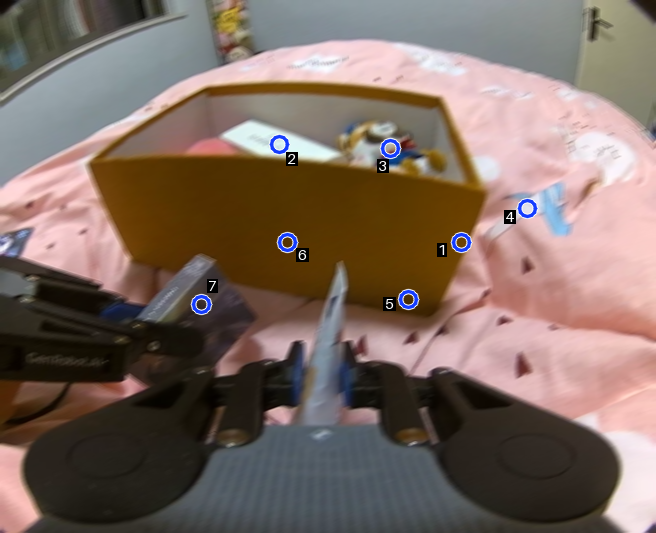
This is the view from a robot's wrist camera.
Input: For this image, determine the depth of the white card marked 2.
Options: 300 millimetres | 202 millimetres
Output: 300 millimetres
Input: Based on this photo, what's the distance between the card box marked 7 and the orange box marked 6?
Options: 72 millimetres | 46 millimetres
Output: 72 millimetres
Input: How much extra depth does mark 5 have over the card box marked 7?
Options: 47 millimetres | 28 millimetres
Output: 47 millimetres
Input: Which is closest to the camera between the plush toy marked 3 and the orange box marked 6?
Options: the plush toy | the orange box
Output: the orange box
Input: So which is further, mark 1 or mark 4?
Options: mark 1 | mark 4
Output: mark 4
